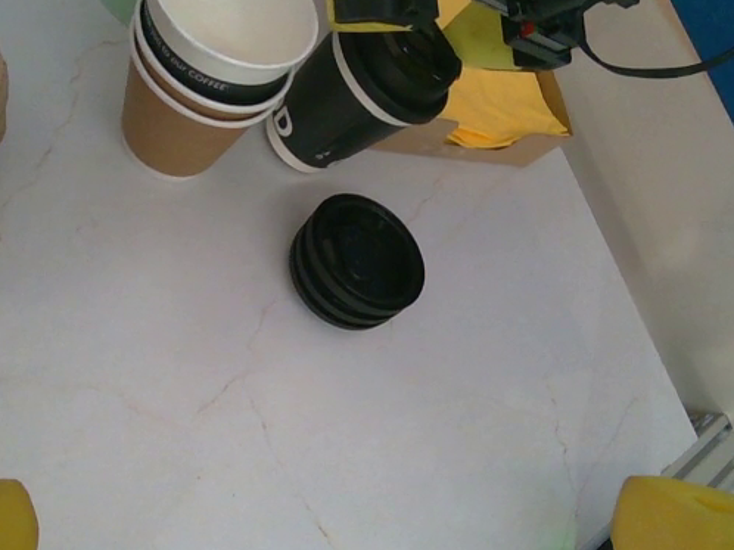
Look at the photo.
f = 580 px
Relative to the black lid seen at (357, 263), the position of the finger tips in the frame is lower.
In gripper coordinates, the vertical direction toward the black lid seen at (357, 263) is down.
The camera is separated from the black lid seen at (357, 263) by 0.396m.
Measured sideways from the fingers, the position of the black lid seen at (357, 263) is 0.026m to the right.
